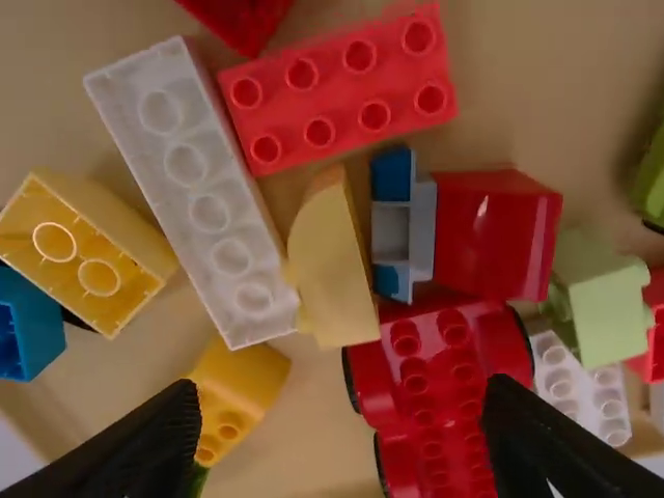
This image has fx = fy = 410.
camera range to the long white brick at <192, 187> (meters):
0.129
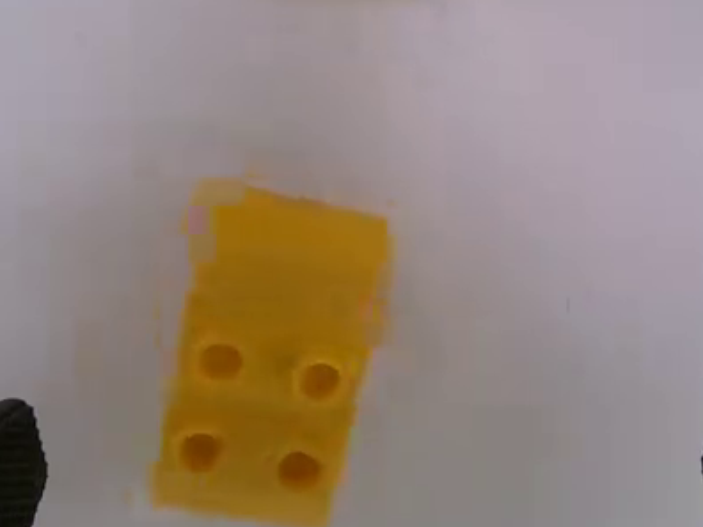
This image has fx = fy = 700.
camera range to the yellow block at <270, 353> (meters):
0.109
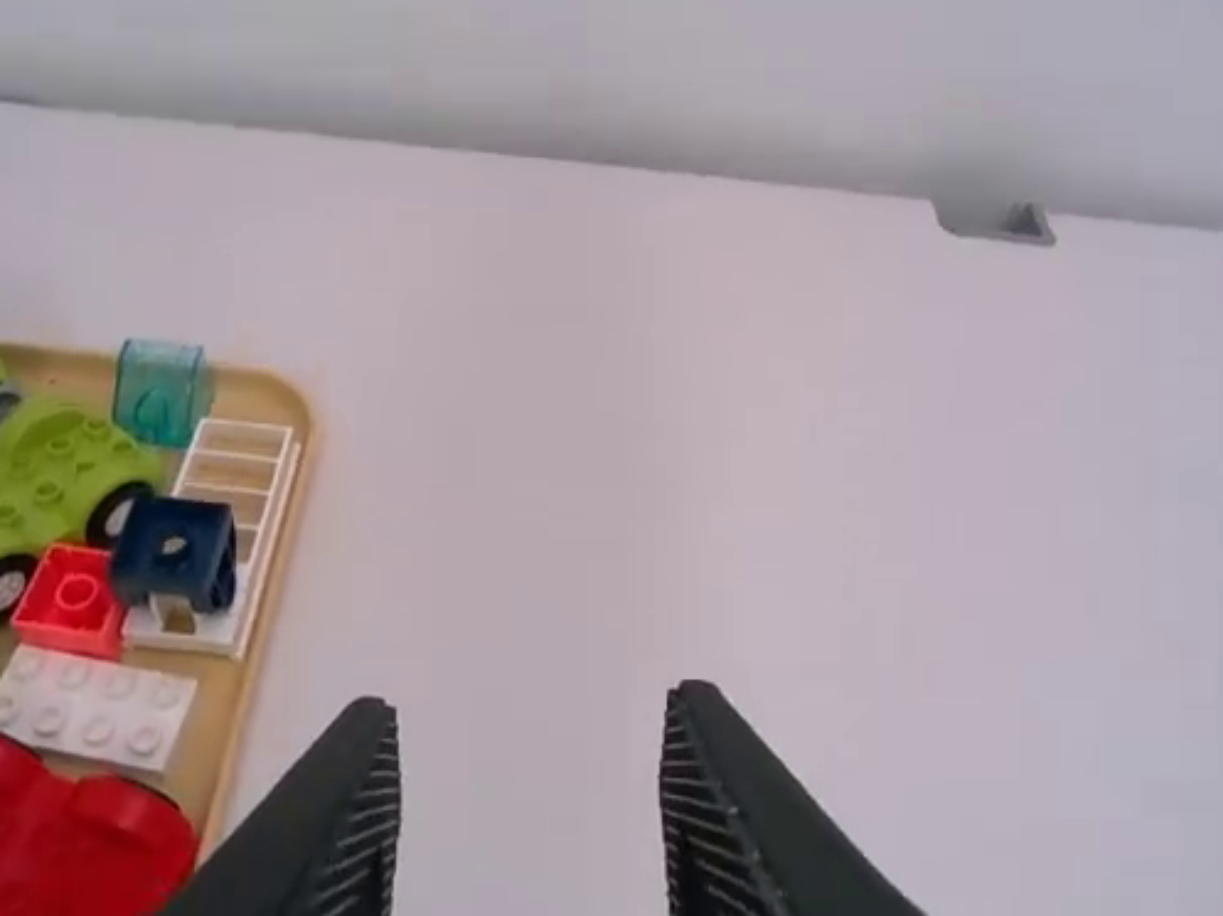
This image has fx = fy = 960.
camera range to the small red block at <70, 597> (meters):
0.322
